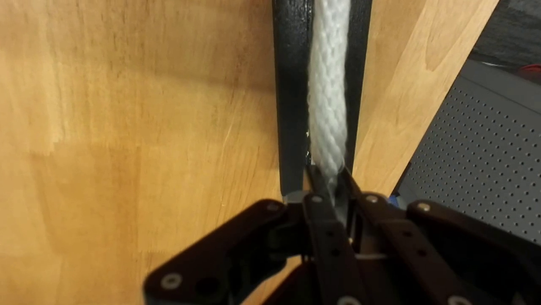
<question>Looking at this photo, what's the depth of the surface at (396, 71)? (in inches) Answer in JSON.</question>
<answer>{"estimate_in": 12.1}</answer>
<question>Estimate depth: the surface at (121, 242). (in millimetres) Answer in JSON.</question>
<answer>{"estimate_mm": 367}</answer>
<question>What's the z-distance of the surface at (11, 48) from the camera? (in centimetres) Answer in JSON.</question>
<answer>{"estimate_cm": 24.2}</answer>
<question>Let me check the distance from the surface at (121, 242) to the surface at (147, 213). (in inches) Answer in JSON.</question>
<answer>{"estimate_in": 2.2}</answer>
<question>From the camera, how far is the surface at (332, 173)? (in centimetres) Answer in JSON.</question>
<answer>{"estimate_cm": 15.7}</answer>
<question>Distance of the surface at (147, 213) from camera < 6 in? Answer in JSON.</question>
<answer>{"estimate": false}</answer>
